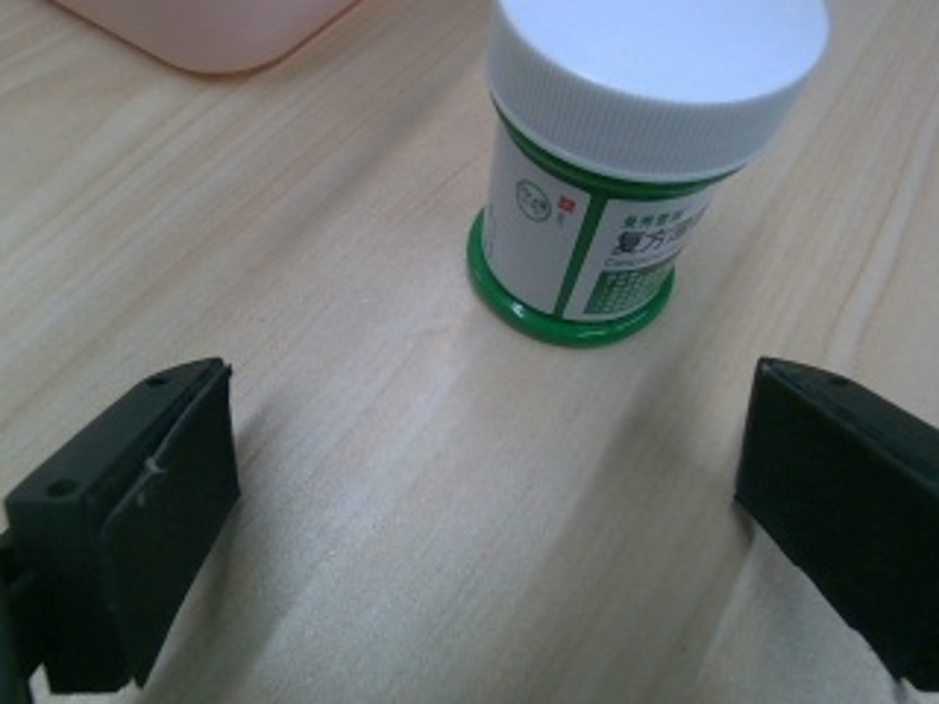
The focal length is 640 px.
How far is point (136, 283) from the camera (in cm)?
12.0
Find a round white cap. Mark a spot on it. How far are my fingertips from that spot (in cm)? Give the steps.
Where the fingertips would meet: at (480, 394), depth ≈ 11.4 cm
Round white cap: at (647, 86), depth ≈ 7.0 cm
Forward = object depth - fingertip depth = 7.0 - 11.4 = -4.4 cm
Right of the fingertips ≈ 1.5 cm
Down from the fingertips ≈ -3.7 cm
Straight-line distance = sqrt(forward^2 + right^2 + down^2) = sqrt((-4.4)^2 + 1.5^2 + (-3.7)^2) = 5.9 cm
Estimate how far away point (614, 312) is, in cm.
11.1
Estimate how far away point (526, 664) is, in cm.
9.1
